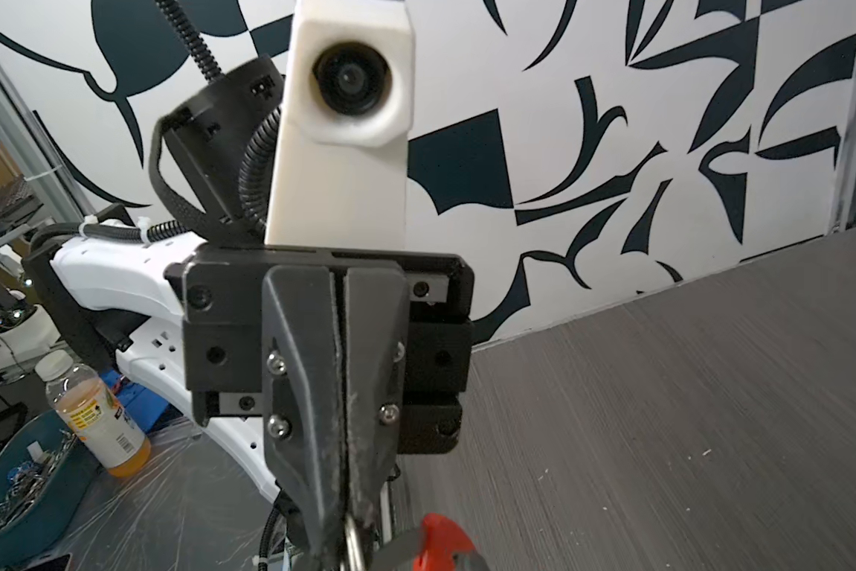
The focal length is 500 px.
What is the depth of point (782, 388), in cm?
53.8
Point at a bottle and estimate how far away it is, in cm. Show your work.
Location: (88, 407)
Edges: (47, 356), (139, 470)
Size in the image = √((139 - 47)² + (470 - 356)²) = 146 px
Real size ≈ 20.1 cm
Distance = focal length · real size / size in the image = 500 · 20.1 / 146 = 68.8 cm
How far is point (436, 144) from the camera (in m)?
0.653
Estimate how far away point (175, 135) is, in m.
0.221
